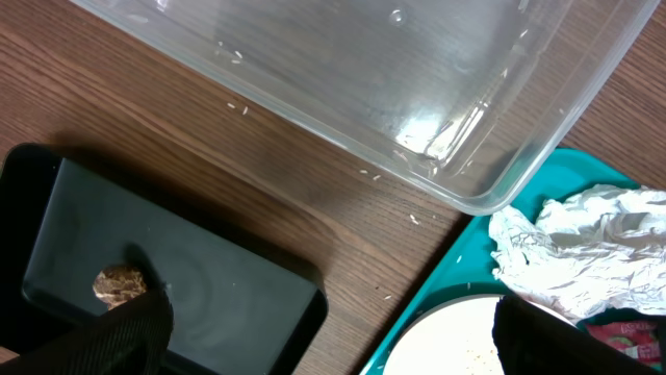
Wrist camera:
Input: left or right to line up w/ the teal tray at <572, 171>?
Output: right
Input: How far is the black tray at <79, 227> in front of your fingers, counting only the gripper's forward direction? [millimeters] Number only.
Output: 184
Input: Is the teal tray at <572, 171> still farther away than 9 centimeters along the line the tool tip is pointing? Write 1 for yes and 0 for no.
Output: 1
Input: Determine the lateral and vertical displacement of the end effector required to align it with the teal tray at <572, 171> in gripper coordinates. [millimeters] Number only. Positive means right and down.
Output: [189, 32]
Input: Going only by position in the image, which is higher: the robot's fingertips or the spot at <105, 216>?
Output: the spot at <105, 216>
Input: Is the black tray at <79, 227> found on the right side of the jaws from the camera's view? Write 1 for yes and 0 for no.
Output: 0
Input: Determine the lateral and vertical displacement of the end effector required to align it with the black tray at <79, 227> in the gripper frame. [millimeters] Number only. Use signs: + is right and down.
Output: [-228, 92]
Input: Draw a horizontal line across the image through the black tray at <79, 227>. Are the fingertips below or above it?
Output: below
